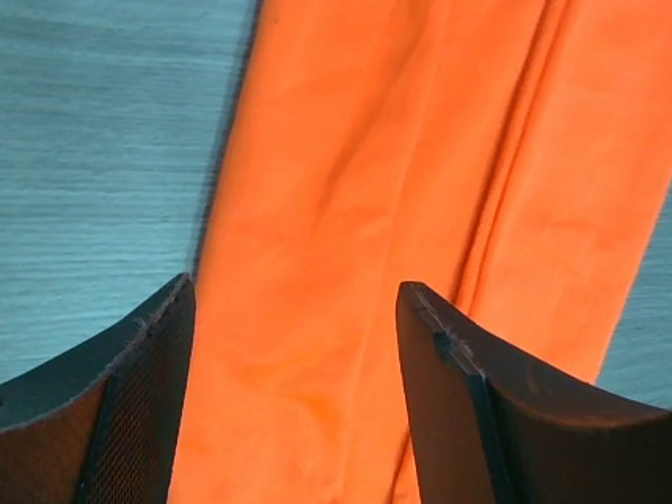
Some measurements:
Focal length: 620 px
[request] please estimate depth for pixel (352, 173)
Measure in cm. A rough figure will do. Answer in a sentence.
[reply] The depth of pixel (352, 173) is 26 cm.
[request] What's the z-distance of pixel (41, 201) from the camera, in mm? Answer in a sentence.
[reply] The distance between the lens and pixel (41, 201) is 221 mm.
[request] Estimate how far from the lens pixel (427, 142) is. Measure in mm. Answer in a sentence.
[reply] The range from the camera to pixel (427, 142) is 274 mm.
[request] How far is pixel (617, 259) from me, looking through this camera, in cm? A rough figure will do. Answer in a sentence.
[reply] From the viewpoint of this photo, pixel (617, 259) is 35 cm away.
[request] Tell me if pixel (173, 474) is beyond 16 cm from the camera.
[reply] yes
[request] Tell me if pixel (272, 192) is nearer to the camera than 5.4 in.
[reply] no
